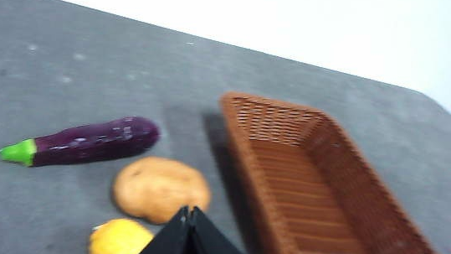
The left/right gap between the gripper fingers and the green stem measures 16.1 cm to the left.
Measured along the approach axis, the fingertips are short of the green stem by 22.1 cm.
